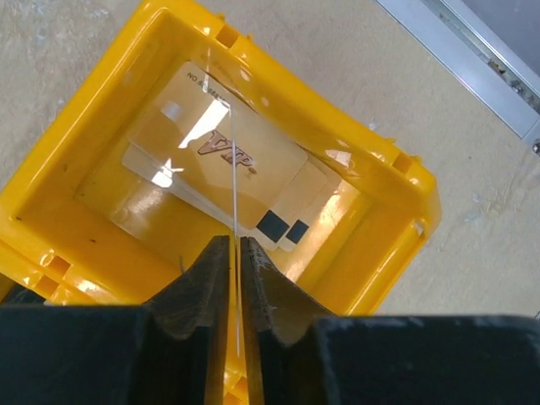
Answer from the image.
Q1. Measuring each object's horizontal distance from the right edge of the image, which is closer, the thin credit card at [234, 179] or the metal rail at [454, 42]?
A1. the metal rail

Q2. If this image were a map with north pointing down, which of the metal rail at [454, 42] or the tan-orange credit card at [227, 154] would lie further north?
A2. the tan-orange credit card

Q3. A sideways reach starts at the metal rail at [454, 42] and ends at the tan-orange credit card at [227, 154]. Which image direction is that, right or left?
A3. left

